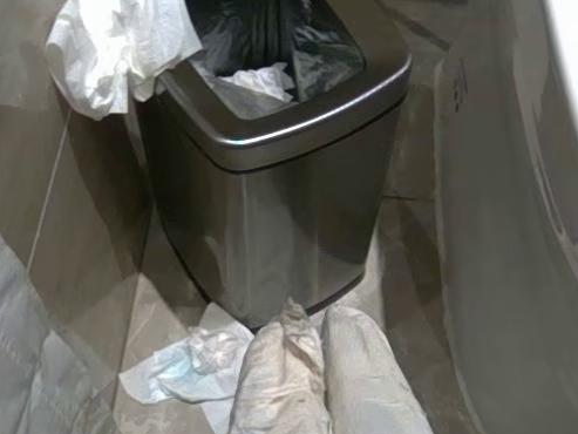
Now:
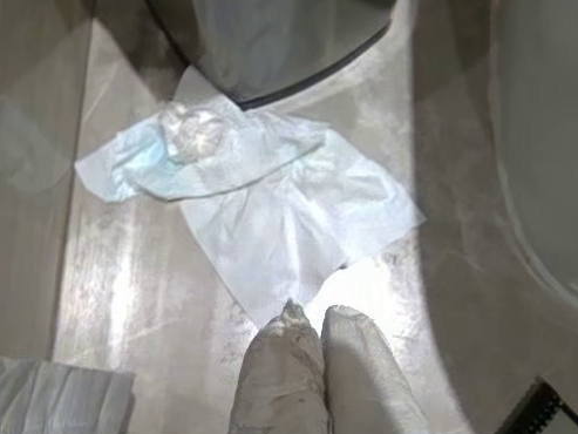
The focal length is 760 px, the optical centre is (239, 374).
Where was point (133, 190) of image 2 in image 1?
[164, 394]
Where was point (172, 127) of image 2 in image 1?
[197, 346]
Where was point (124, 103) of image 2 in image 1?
[160, 331]
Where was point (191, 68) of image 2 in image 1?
[213, 304]
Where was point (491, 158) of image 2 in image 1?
[451, 370]
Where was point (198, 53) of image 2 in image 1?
[219, 293]
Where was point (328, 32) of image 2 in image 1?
[315, 279]
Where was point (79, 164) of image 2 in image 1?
[122, 375]
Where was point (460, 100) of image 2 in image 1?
[422, 328]
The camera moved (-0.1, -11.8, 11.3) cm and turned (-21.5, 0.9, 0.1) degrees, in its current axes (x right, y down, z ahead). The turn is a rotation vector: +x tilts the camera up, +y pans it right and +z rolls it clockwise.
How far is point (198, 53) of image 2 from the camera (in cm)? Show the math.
Same point in image 1: (219, 293)
Lens distortion: small
With the camera's turn undone = (219, 293) rotated by (21.5, -0.9, -0.1) degrees = (203, -23)
Parallax in y = -23 - 53 = -76 px
Pixels from centre = -23 - 374 = -397 px
Depth = (focal length * move down - pixels from centre * move ahead) / parallax = (760 * (-11.8) - (-397) * 11.3) / (-76) = (-8968 - (-4486.1)) / (-76) = -4481.9 / (-76) = 59.0 cm
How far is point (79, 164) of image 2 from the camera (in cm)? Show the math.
Same point in image 1: (122, 375)
Lens distortion: small
With the camera's turn undone = (122, 375) rotated by (21.5, -0.9, -0.1) degrees = (100, 76)
Parallax in y = 76 - 164 = -88 px
Pixels from centre = 76 - 374 = -298 px
Depth = (focal length * move down - pixels from centre * move ahead) / parallax = (760 * (-11.8) - (-298) * 11.3) / (-88) = (-8968 - (-3367.4)) / (-88) = -5600.6 / (-88) = 63.6 cm
